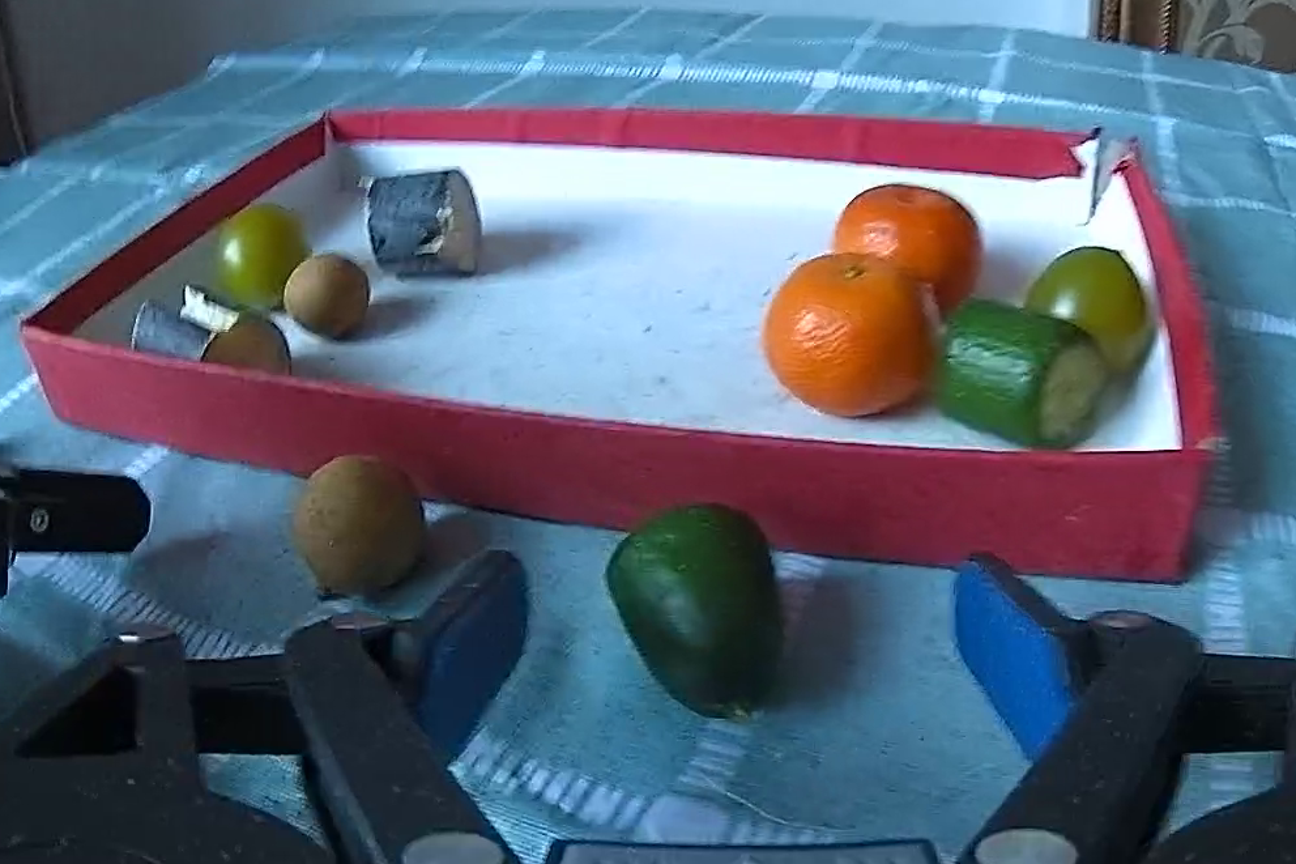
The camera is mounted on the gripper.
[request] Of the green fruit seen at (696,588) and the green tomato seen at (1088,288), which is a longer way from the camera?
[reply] green tomato
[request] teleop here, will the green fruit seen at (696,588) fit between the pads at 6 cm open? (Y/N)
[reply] Y
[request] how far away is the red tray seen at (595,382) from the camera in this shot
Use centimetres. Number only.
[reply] 25.7
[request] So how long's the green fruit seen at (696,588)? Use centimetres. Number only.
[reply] 3.8
